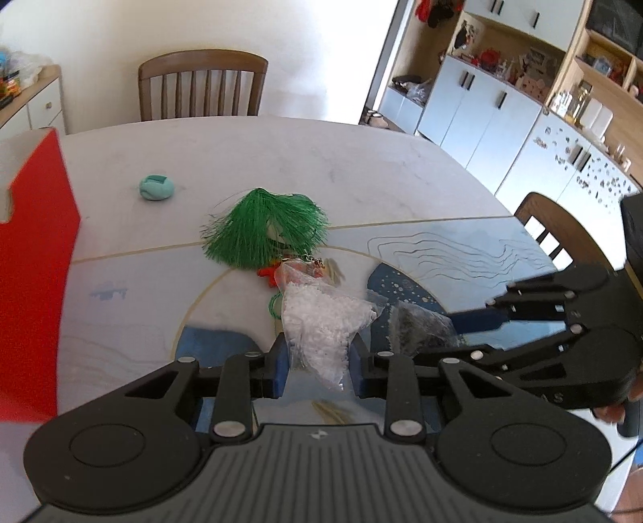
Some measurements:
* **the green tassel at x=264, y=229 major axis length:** 11.9 cm
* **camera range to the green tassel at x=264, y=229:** 24.5 cm
